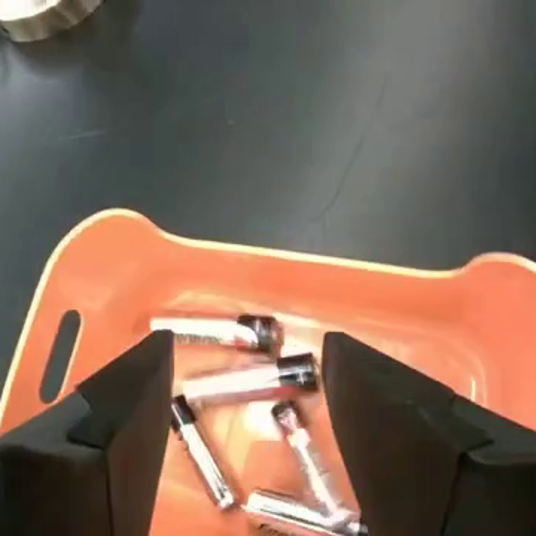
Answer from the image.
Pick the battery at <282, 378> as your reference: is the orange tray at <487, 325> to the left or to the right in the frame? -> Right.
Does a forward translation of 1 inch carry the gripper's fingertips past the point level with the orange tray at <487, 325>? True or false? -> False.
